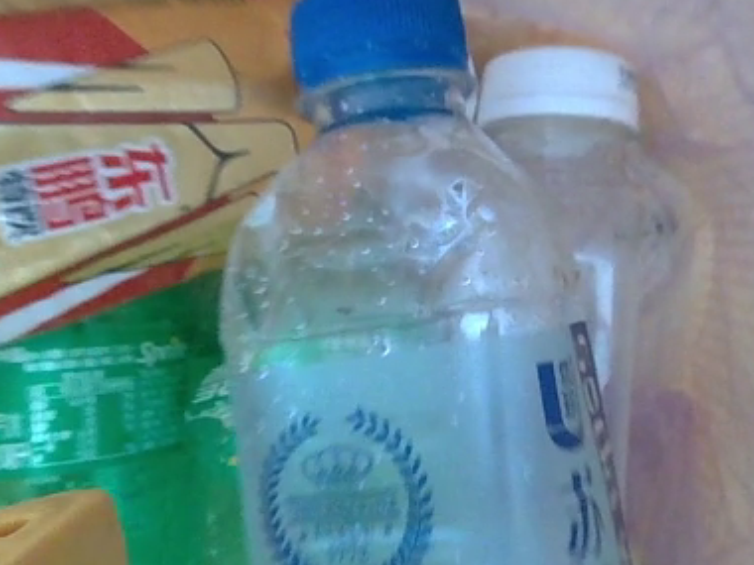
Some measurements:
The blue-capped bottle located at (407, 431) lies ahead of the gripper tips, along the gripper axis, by 2 centimeters.
